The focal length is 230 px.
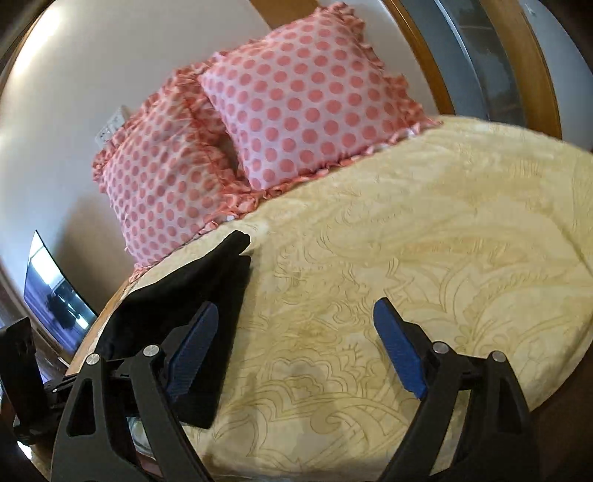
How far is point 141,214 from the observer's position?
54.2 cm

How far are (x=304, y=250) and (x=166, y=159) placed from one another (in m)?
0.482

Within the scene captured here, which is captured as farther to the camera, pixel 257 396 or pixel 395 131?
pixel 395 131

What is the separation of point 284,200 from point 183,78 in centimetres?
47.8

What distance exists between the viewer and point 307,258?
0.231 m

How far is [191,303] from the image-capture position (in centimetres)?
19.6

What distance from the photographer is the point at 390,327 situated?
9.3 cm

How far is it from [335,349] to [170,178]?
1.839 feet

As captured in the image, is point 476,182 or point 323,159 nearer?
point 476,182

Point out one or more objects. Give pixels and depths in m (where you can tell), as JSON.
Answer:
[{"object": "bedspread", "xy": [426, 260], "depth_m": 0.150}, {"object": "dark screen", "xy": [56, 293]}]

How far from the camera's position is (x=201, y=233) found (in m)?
0.528

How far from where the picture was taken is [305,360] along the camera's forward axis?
0.136 meters

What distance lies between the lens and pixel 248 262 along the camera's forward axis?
28.1 centimetres

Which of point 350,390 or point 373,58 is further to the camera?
point 373,58

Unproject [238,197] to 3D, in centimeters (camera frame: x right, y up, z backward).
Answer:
(-13.3, 10.2, -50.9)

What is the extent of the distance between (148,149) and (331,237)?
0.565 metres

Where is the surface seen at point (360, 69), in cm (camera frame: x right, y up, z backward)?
(13.0, 35.0, -35.2)

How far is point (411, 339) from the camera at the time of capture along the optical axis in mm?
77
